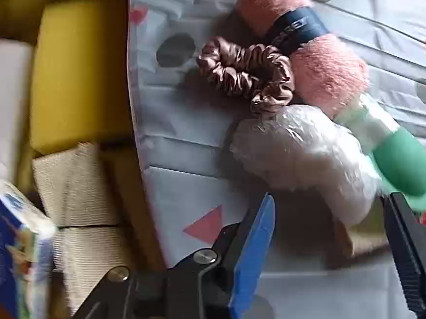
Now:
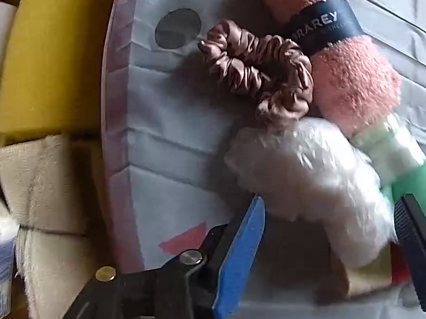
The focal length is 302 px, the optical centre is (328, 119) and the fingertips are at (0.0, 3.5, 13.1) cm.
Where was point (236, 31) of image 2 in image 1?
[225, 45]
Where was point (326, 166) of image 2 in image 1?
[314, 138]
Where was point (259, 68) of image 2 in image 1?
[248, 72]
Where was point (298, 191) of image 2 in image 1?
[294, 163]
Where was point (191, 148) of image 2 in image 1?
[201, 144]
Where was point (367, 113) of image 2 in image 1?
[342, 95]
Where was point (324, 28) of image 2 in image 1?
[296, 32]
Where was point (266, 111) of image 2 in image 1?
[259, 102]
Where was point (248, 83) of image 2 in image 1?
[241, 85]
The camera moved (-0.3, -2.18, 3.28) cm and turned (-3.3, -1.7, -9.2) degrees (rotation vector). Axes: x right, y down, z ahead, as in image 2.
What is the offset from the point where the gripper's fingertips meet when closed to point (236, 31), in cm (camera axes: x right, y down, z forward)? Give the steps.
Same point in image 1: (225, 45)
Lens distortion: small
Corrected for the turn = (225, 45) rotated by (3.3, 1.7, 9.2) degrees = (248, 12)
Parallax in y = 12 - 31 = -19 px
Pixels from centre = 12 - 119 = -107 px
Depth = (focal length * move down - pixels from centre * move ahead) / parallax = (302 * (-2.18) - (-107) * 3.28) / (-19) = (-658.36 - (-350.96)) / (-19) = -307.4 / (-19) = 16.2 cm
Right of the camera ~ -5.3 cm
Down from the camera ~ -5.1 cm
From the fingertips = (right, down, depth) - fingertips = (-5.3, -5.1, 16.2) - (0.0, 3.5, 13.1) = (-5.3, -8.6, 3.1) cm
Would closing now pinch that exact spot? no
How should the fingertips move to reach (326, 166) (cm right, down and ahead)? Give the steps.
Same point in image 1: (314, 138)
Lens distortion: small
Corrected for the turn = (314, 138) rotated by (3.3, 1.7, 9.2) degrees = (321, 119)
Parallax in y = 119 - 166 = -47 px
Pixels from centre = 119 - 119 = 0 px
Depth = (focal length * move down - pixels from centre * move ahead) / parallax = (302 * (-2.18) - 0 * 3.28) / (-47) = (-658.36 - 0) / (-47) = -658.36 / (-47) = 14.0 cm
Right of the camera = (x - centre x) * depth / focal length = (326 - 328) * 14.0 / 302 = -0.1 cm
Down from the camera = (y - centre y) * depth / focal length = (166 - 119) * 14.0 / 302 = 2.2 cm
From the fingertips = (right, down, depth) - fingertips = (-0.1, 2.2, 14.0) - (0.0, 3.5, 13.1) = (-0.1, -1.3, 0.9) cm
Would closing now pinch that exact spot? maybe
